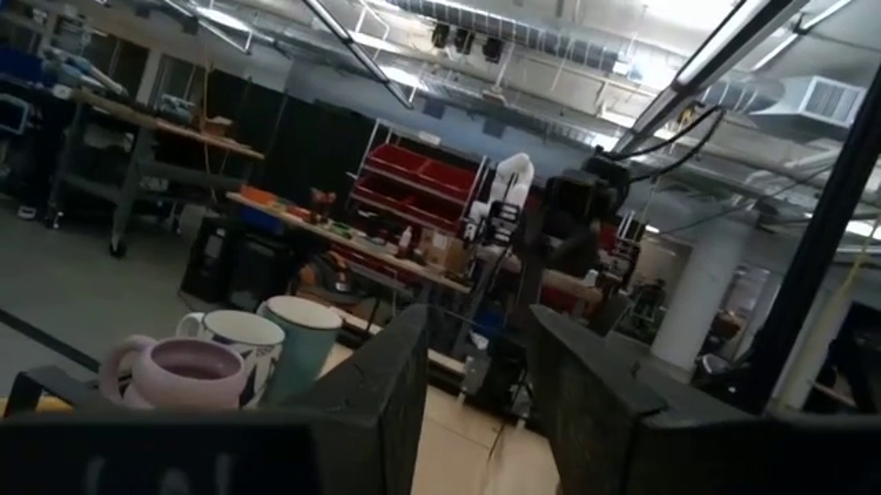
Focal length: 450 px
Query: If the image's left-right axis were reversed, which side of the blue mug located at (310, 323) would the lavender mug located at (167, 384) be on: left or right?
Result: Right.
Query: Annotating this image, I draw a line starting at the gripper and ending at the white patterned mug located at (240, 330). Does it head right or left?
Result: Left.
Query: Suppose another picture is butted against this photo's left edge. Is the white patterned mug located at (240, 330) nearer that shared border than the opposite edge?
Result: Yes.
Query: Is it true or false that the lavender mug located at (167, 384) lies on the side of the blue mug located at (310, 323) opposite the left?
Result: False.
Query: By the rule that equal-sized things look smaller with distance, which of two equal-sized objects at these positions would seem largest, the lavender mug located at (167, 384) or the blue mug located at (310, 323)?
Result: The lavender mug.
